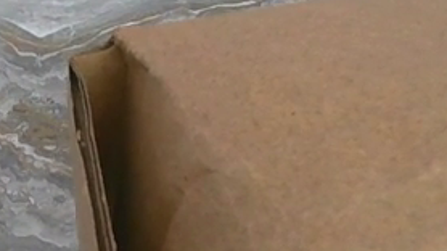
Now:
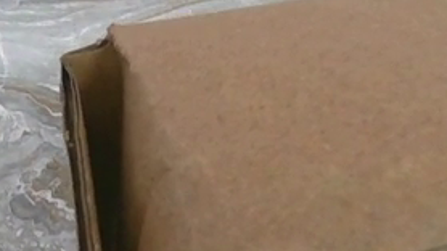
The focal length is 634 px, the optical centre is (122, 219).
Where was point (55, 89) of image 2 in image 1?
[21, 27]
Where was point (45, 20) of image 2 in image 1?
out of view
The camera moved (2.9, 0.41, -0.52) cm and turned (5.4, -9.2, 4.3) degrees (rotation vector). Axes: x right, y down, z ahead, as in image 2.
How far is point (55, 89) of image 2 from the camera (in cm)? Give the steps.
Match in image 1: (21, 27)
Lens distortion: small
With the camera's turn undone = (21, 27) rotated by (-5.4, 9.2, -4.3) degrees = (113, 97)
Parallax in x = 113 - 55 = 58 px
Pixels from centre = 113 - 122 = -9 px
Depth = (focal length * move right - pixels from centre * move ahead) / parallax = (634 * 2.9 - (-9) * (-0.52)) / 58 = (1838.6 - 4.68) / 58 = 1833.92 / 58 = 31.6 cm
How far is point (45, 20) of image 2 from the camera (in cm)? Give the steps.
Match in image 1: out of view, so can't triangulate
Estimated depth ≈ 35.2 cm
